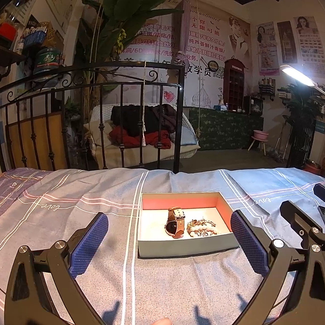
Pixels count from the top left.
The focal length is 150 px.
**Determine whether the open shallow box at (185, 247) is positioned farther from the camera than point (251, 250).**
yes

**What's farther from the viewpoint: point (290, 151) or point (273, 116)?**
point (273, 116)

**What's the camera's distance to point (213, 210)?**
around 14.4 inches

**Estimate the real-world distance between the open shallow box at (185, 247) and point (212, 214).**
around 6.0 inches

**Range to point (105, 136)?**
around 58.2 inches

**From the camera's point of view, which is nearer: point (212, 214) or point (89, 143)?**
point (212, 214)

